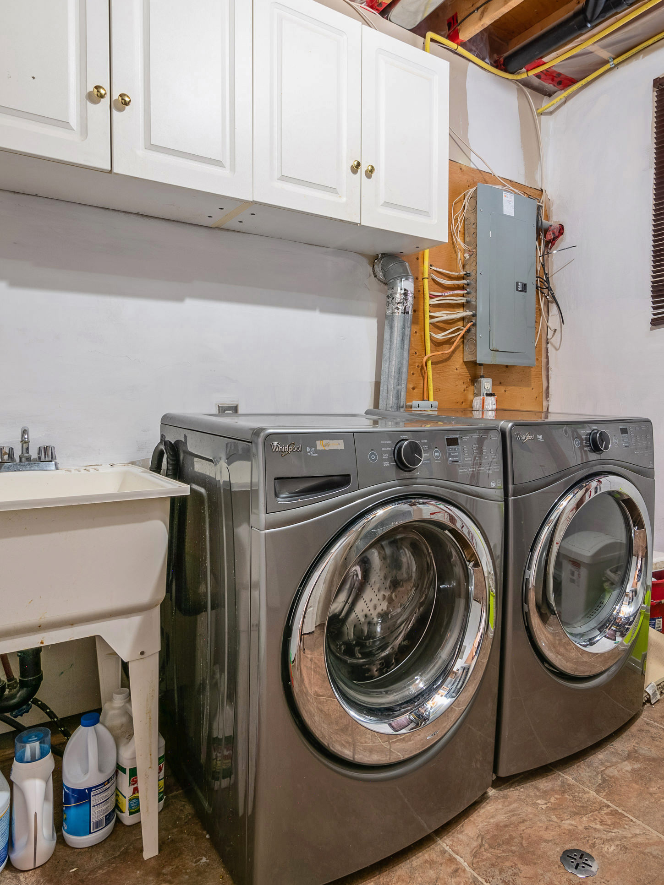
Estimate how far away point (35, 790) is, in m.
1.37
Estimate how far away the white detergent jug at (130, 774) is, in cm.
151.2
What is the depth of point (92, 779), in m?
1.43
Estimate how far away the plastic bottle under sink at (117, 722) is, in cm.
154.4
